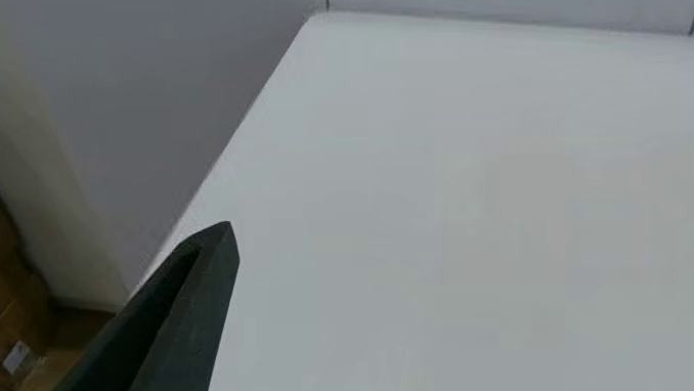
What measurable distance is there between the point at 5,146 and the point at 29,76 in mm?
144

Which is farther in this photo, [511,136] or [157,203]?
[157,203]

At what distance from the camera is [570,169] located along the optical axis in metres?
0.517

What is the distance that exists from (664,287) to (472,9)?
409mm

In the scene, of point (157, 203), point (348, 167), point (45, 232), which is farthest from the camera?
point (45, 232)

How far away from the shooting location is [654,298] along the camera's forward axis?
408mm

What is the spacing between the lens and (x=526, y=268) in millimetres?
437

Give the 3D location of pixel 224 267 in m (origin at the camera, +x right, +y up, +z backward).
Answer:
(-0.021, -0.013, -0.117)

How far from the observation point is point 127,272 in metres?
1.132

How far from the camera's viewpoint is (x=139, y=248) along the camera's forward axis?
1086mm

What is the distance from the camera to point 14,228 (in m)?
1.114

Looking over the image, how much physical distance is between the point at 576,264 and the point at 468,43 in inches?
12.61

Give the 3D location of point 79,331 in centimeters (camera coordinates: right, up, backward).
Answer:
(-47.1, -24.6, -123.5)

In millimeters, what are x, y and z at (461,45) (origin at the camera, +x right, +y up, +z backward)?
(118, 151, -680)

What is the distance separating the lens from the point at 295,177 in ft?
1.724

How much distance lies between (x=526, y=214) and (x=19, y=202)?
854 millimetres

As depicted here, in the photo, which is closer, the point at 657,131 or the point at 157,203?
the point at 657,131

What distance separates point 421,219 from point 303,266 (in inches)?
3.66

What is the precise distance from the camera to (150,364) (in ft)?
0.284

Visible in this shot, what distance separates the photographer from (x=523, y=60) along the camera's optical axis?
65.4cm

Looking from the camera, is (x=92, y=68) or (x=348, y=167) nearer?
(x=348, y=167)

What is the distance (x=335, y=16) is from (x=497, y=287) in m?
0.412

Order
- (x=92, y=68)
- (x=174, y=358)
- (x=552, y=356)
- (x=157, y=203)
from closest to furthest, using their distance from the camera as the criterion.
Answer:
(x=174, y=358), (x=552, y=356), (x=92, y=68), (x=157, y=203)
